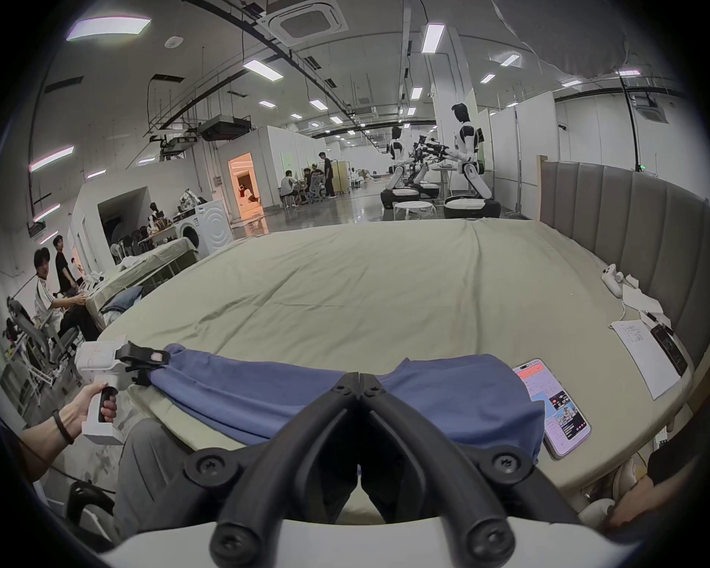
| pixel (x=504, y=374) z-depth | 22 cm |
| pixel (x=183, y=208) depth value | 218 cm |
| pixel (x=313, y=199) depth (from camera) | 687 cm |
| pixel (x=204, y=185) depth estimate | 597 cm |
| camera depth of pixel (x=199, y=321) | 46 cm |
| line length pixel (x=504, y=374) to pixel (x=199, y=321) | 65 cm |
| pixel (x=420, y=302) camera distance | 42 cm |
